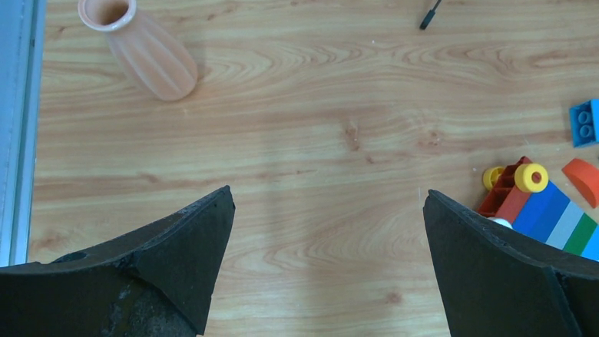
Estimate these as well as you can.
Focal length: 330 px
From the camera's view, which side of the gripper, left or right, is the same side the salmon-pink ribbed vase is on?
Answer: left
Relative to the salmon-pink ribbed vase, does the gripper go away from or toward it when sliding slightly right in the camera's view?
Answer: away from
